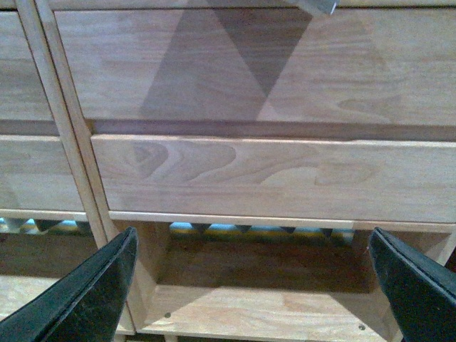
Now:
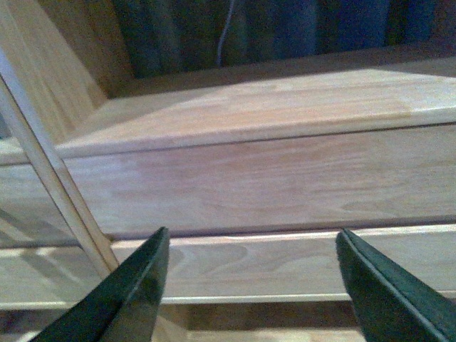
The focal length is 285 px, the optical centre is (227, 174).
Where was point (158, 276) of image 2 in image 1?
on the gripper
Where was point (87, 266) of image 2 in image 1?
[61, 159]
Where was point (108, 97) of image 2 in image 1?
hidden
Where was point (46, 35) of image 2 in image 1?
out of view
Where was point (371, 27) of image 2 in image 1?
out of view
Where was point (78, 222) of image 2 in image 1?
[59, 99]
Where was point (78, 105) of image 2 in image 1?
out of view
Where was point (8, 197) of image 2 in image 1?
out of view
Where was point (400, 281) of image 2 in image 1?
on the gripper
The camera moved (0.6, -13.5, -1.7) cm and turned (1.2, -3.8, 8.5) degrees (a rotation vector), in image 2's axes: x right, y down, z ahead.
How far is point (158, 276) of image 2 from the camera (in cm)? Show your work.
Same point in image 1: it moves with the camera, so can't triangulate
Depth ≈ 8.7 cm
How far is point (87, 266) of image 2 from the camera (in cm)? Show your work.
Same point in image 1: (61, 159)
Lens distortion: small
Corrected for the turn = (61, 159) rotated by (-1.2, 3.8, -8.5) degrees = (85, 188)
Shift in y = 188 − 266 = -78 px
Pixels from centre = 188 − 174 = 14 px
Depth = (focal length × move down − pixels from centre × move ahead) / shift = (285 × (-13.5) − 14 × (-1.7)) / (-78) = (-3847.5 − (-23.8)) / (-78) = -3823.7 / (-78) = 49.0 cm
